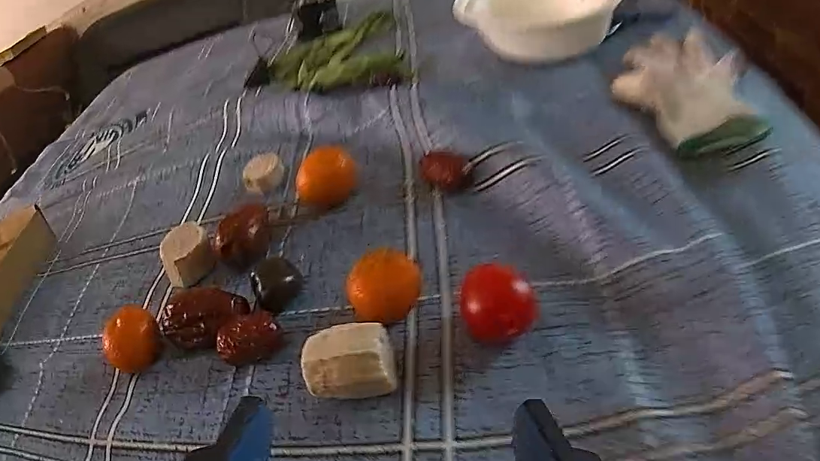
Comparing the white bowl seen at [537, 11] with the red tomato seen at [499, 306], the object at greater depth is the white bowl.
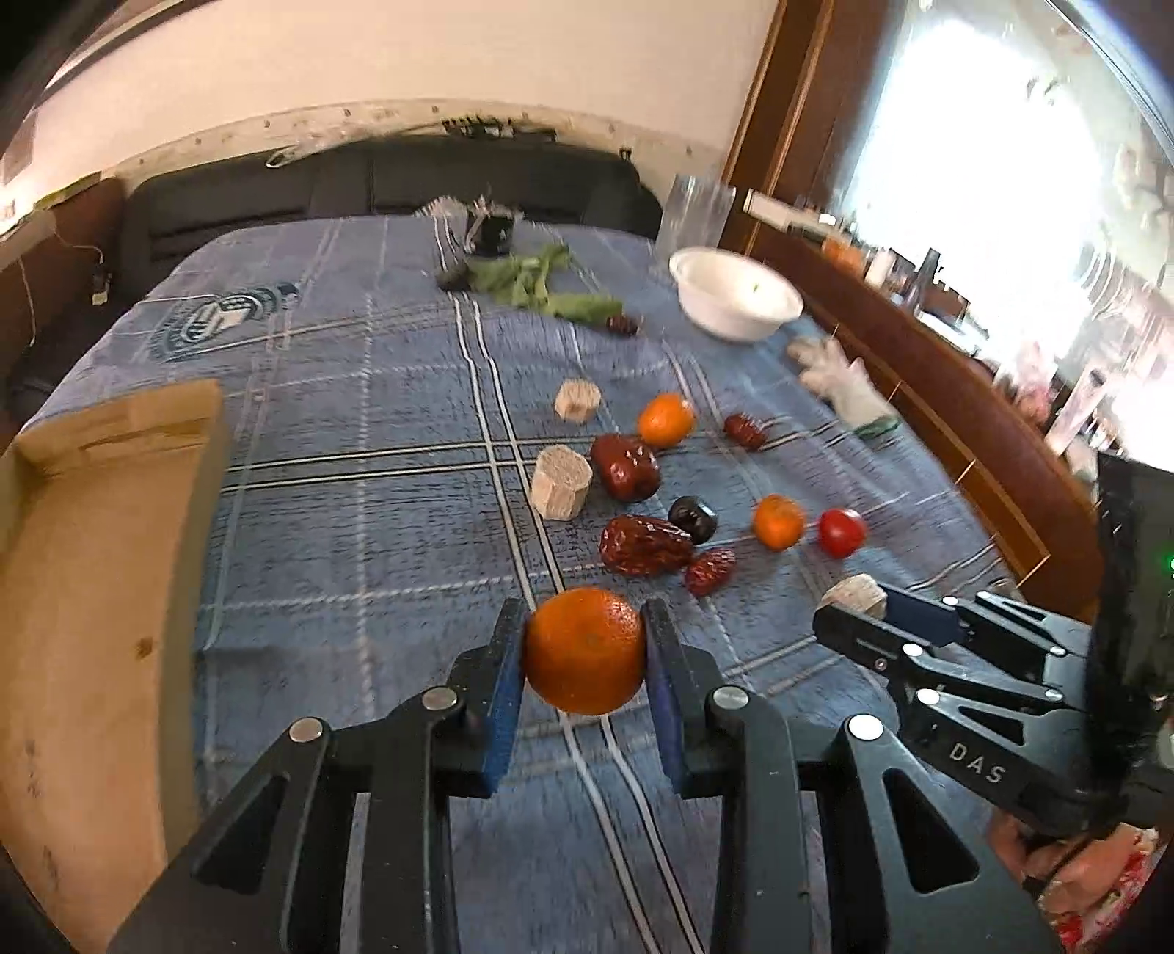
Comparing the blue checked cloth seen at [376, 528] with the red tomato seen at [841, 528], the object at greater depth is the red tomato.
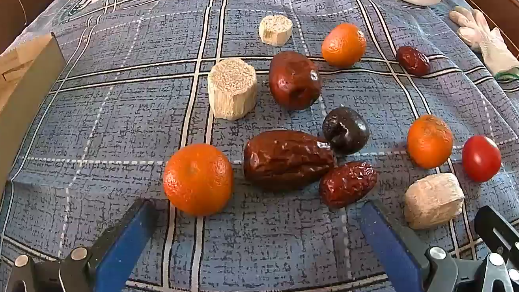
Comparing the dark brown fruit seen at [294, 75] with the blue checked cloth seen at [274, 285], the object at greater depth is the dark brown fruit.
